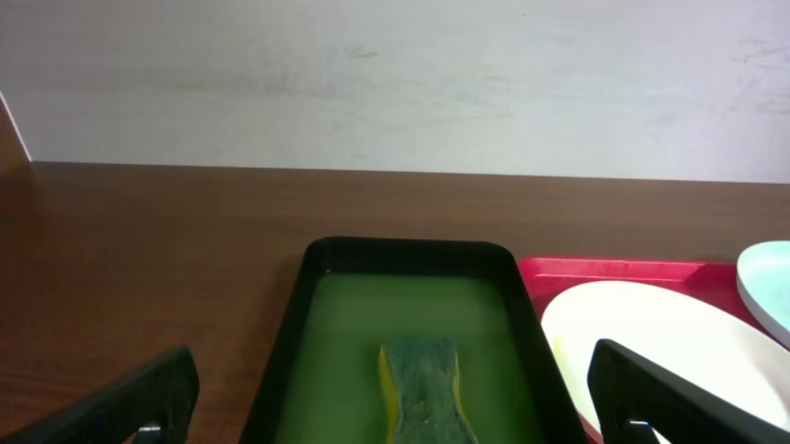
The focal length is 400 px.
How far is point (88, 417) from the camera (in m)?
0.062
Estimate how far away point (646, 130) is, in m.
0.593
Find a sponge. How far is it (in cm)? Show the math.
Location: (417, 361)
Edge pixels: (384, 396), (459, 389)
Size in the image = √((459 − 384)² + (396 − 389)²) = 75 px
True size ≈ 4.9 cm
Depth = focal length × true size ÷ size in the image = 400 × 4.9 ÷ 75 = 26.1 cm
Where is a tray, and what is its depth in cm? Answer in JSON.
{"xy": [440, 285], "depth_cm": 38.0}
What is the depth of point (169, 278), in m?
0.381
